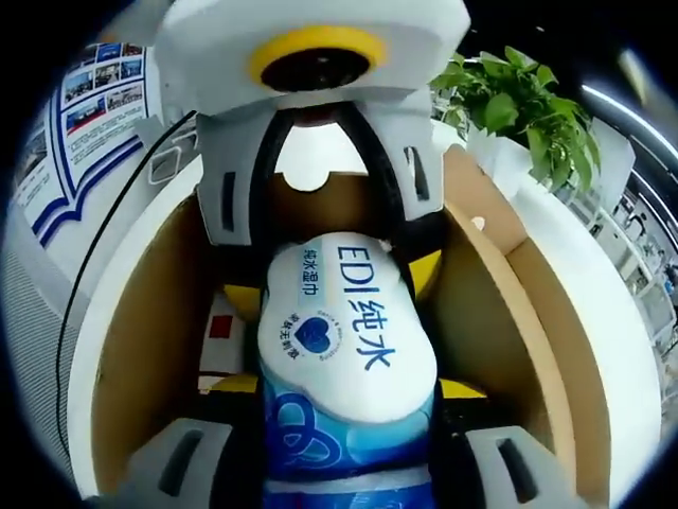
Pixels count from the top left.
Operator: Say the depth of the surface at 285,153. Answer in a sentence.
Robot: The range from the camera to the surface at 285,153 is 39.7 centimetres.
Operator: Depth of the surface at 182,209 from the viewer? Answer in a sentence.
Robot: The depth of the surface at 182,209 is 9.9 centimetres.
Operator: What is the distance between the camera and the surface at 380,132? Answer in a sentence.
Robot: From the viewpoint of this photo, the surface at 380,132 is 7.7 centimetres away.
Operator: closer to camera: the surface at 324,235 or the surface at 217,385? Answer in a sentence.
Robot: Comparing how far the surface at 324,235 and the surface at 217,385 are from the camera, the nearer is the surface at 217,385.
